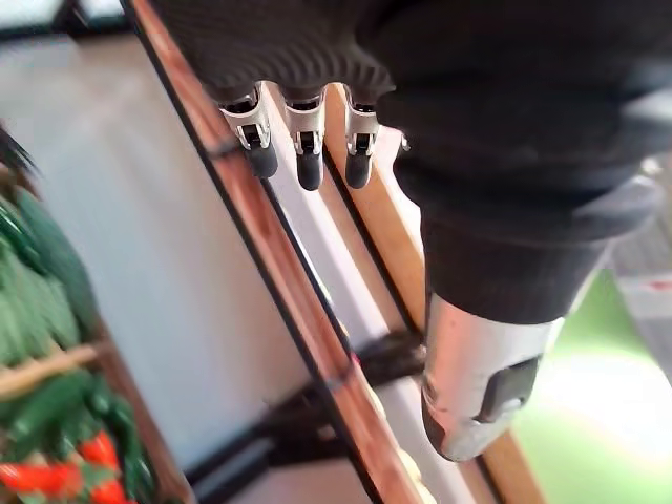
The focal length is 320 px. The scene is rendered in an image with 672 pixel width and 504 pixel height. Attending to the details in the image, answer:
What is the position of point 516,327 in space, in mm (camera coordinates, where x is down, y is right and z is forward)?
(16, 41, 76)

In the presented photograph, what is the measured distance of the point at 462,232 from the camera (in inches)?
2.69

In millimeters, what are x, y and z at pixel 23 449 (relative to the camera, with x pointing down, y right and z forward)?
(229, -391, 378)

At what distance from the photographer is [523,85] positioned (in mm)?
47

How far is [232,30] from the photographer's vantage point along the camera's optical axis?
0.231ft

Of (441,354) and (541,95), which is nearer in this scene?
(541,95)

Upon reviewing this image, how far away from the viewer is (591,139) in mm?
47

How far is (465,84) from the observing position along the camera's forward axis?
0.051 metres

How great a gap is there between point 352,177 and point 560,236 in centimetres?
14.7

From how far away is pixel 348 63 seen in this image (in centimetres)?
7.6

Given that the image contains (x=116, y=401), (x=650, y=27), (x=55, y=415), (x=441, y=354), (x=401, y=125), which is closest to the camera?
(x=650, y=27)

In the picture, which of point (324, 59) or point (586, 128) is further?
point (324, 59)

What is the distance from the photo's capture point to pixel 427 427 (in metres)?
0.110

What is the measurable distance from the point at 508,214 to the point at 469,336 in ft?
0.117

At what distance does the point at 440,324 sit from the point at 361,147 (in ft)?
0.380

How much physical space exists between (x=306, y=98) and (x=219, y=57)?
0.061m

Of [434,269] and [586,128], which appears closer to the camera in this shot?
[586,128]

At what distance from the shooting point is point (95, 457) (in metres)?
0.454

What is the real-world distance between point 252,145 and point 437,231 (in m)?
0.118

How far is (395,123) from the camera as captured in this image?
2.55 inches

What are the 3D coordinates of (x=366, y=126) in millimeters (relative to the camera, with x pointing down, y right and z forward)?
(-65, 11, 154)

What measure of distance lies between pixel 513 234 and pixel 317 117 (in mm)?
124

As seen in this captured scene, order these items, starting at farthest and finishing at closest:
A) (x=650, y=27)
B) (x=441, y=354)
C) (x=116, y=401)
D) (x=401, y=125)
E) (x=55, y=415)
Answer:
(x=116, y=401), (x=55, y=415), (x=441, y=354), (x=401, y=125), (x=650, y=27)
